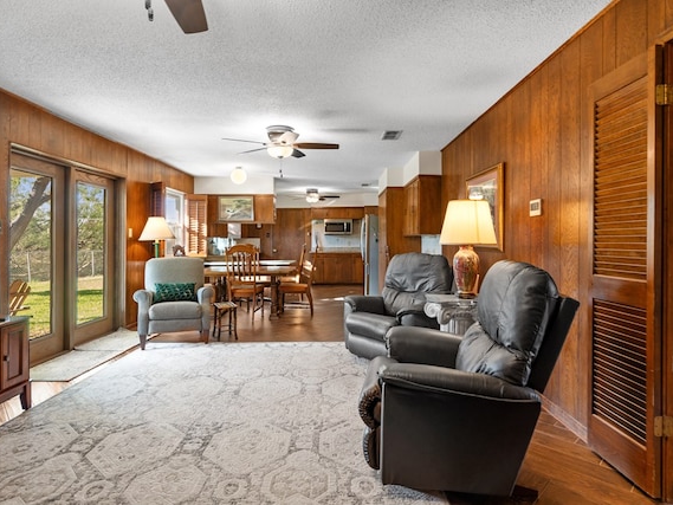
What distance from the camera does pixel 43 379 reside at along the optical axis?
3664mm

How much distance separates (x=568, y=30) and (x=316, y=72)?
1741mm

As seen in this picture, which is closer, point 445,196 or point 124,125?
point 124,125

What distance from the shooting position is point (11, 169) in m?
3.87

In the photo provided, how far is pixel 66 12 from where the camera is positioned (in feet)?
7.75

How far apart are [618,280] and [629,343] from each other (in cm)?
32

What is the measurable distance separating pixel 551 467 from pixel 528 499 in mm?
395

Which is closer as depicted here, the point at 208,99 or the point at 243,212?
the point at 208,99

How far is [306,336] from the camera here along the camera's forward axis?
205 inches

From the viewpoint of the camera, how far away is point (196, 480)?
2041 millimetres

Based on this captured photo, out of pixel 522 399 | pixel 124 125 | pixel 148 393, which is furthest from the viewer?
pixel 124 125

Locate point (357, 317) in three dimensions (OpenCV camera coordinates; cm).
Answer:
(21, 63, 394)

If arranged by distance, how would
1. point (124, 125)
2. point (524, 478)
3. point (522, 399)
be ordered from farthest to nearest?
point (124, 125) → point (524, 478) → point (522, 399)

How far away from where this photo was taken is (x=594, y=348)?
234cm

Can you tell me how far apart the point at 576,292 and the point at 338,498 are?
6.22ft

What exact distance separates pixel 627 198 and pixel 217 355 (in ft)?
12.6

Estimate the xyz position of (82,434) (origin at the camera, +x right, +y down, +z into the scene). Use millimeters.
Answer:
(-1576, 1130, 2569)

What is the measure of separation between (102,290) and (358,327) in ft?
11.9

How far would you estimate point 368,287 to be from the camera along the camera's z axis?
28.5 ft

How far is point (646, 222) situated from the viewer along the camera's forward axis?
1.93 m

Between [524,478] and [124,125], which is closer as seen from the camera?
[524,478]

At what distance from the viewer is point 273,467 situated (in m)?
2.16

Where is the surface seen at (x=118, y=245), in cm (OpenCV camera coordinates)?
(-296, -10, 563)
